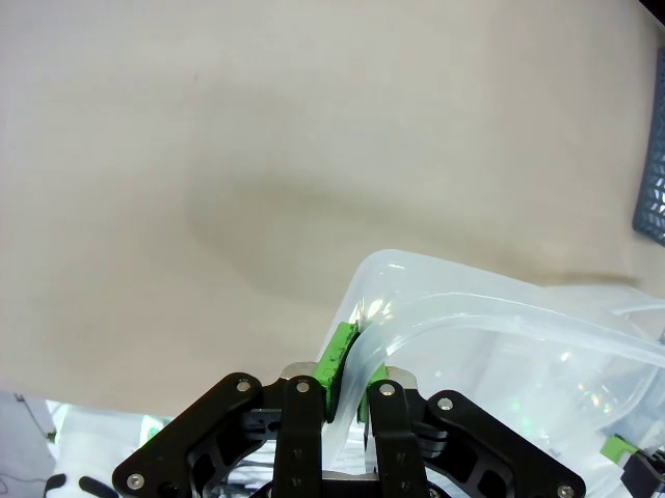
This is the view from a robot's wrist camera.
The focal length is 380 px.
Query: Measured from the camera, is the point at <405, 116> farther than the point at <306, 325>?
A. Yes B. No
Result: B
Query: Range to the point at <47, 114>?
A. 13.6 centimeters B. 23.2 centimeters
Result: B
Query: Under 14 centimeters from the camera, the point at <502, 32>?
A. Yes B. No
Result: B
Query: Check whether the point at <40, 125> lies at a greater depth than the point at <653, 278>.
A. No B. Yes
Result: A
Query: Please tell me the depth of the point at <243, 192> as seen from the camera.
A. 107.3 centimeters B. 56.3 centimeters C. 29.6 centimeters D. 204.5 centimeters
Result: C
